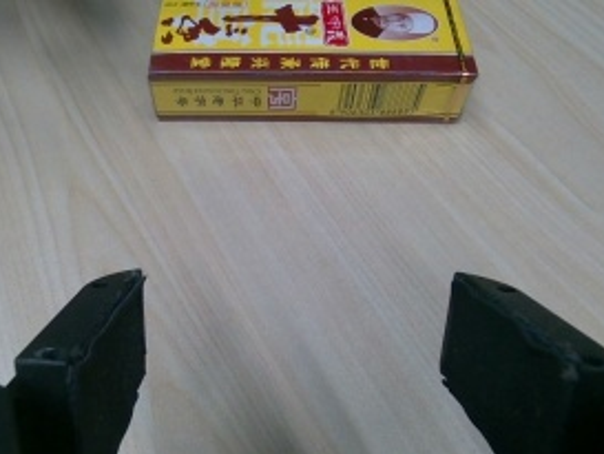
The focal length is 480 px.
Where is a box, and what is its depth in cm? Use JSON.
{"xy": [310, 54], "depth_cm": 17.8}
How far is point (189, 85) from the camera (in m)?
0.18
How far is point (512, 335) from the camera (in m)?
0.08
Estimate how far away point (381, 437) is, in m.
0.14
